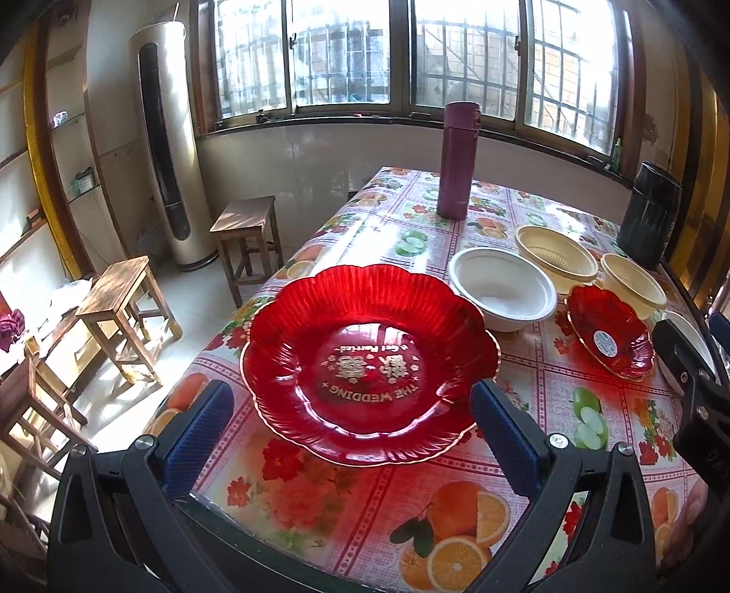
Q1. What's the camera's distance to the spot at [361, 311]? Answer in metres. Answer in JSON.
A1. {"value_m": 0.290}

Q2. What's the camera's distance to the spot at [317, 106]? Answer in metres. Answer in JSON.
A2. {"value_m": 1.314}

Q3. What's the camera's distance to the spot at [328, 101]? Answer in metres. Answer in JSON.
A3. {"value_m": 1.319}

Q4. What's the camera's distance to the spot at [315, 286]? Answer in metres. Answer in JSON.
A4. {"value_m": 0.274}

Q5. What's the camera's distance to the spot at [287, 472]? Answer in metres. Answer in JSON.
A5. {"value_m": 0.172}

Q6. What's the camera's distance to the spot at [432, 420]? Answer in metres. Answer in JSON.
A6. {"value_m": 0.193}

